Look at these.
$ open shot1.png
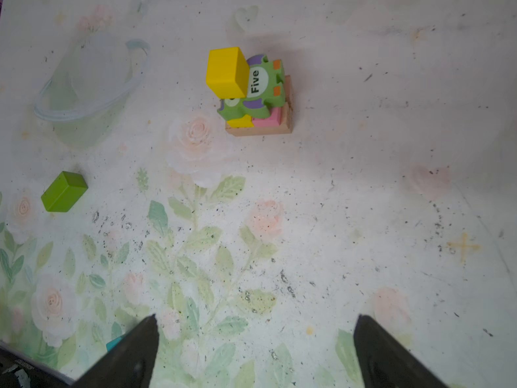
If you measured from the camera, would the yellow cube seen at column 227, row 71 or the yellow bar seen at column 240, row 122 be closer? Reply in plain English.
That's the yellow cube.
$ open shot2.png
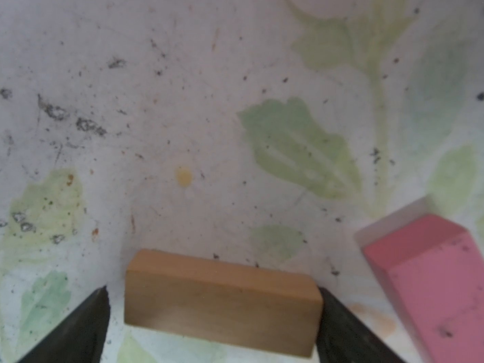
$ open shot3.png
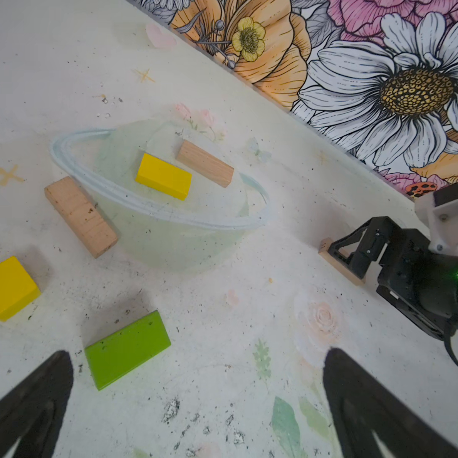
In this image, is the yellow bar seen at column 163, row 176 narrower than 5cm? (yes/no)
Yes
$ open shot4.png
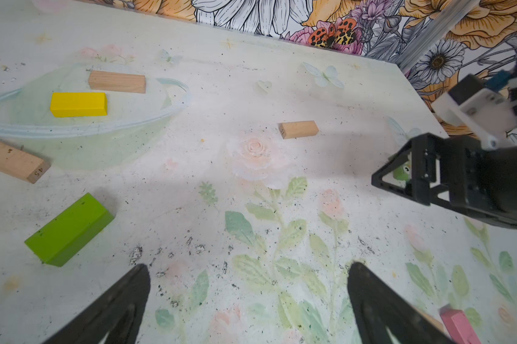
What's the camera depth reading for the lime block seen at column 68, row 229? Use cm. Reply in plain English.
Approximately 19.9cm.
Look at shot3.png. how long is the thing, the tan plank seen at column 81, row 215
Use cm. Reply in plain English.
Best guess, 7.7cm.
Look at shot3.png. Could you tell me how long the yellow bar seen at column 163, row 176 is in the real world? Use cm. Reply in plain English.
Around 6.0cm, longest side.
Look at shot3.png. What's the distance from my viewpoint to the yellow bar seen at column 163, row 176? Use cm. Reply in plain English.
Maybe 29.6cm.
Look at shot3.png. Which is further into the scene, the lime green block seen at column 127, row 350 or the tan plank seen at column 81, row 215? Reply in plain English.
The farther one is the tan plank.
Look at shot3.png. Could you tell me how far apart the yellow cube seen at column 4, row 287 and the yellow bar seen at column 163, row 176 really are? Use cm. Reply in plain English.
Roughly 17.4cm.
